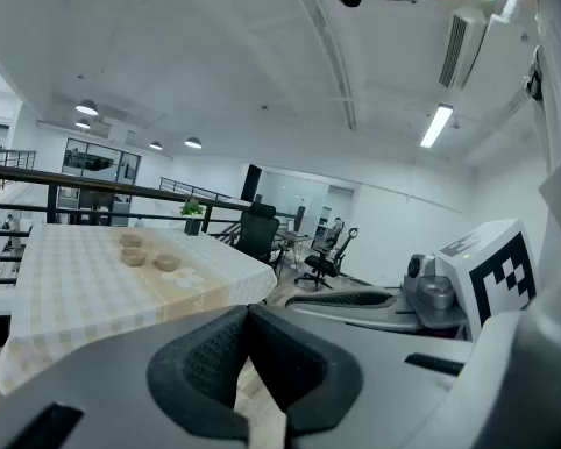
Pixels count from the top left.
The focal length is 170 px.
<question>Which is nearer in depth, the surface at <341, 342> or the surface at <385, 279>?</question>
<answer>the surface at <341, 342></answer>
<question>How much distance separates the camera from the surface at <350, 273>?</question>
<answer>about 13.7 feet</answer>
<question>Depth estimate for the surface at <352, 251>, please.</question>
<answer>about 13.8 feet</answer>
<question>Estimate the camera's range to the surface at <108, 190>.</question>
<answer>about 2.9 feet</answer>
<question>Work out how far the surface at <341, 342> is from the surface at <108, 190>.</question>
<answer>about 4.9 feet</answer>
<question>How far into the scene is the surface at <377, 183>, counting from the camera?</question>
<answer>about 12.4 feet</answer>
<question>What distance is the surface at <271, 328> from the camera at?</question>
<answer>about 0.3 feet</answer>
